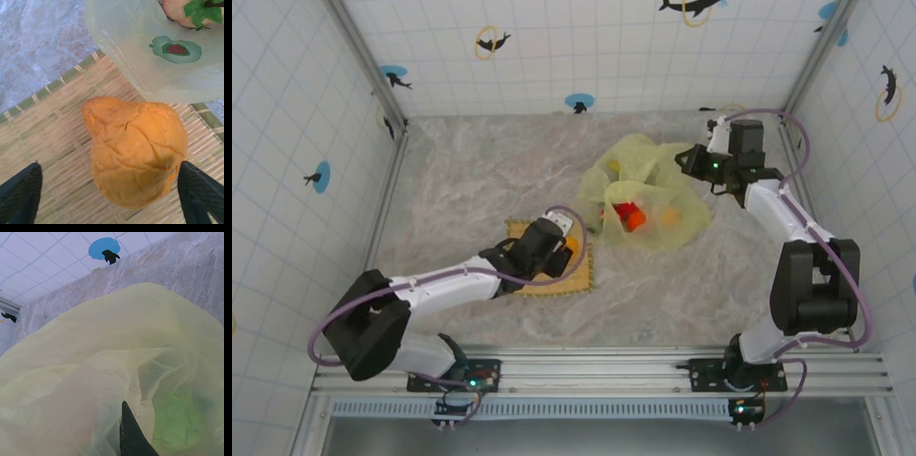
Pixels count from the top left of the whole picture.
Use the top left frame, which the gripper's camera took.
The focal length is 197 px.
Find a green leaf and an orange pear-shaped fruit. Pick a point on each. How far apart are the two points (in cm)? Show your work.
Green leaf: pixel (193, 4), depth ~ 15.7 cm
Orange pear-shaped fruit: pixel (135, 149), depth ~ 10.1 cm
Offset in the image plane ~ 11.8 cm
Depth offset = 15.7 - 10.1 = 5.6 cm
Total distance = sqrt(offset in the image plane**2 + depth offset**2) = sqrt(11.8**2 + 5.6**2) = 13.1 cm
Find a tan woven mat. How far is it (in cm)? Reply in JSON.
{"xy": [23, 134], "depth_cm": 17.9}
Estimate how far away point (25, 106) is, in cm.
18.4
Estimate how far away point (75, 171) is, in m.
0.164
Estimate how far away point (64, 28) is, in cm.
21.9
